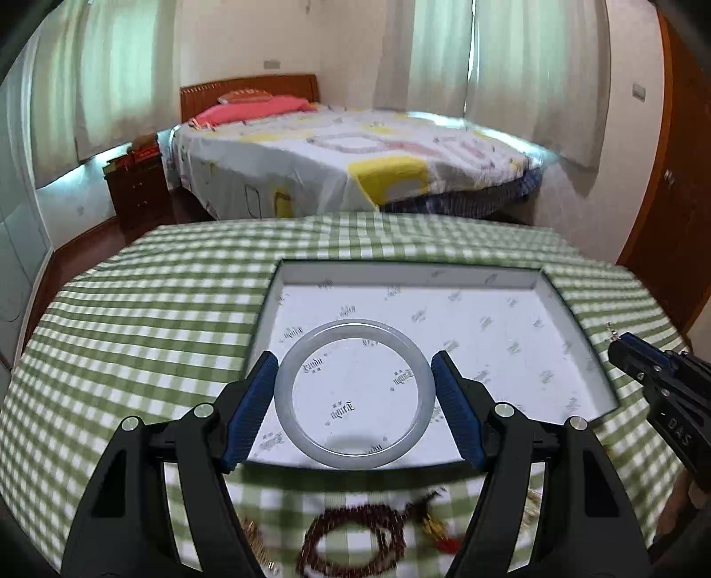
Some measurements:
camera range to the spot at pixel (483, 427) (cm): 6.5
the spot at pixel (281, 114) distance from the spot at pixel (412, 131) (cm): 121.6
the spot at pixel (341, 60) depth beyond the spot at pixel (412, 131) (cm): 90.2
camera-to-spot at pixel (258, 375) distance (cm): 9.2
viewer distance to the spot at pixel (281, 114) (cm): 167.5
the spot at pixel (520, 302) vs the spot at pixel (575, 399) farther: spot at pixel (520, 302)
direct distance the spot at pixel (483, 427)–the spot at pixel (520, 302) (cm): 28.7
the spot at pixel (341, 60) to the spot at pixel (258, 375) straight line (cm): 277.1
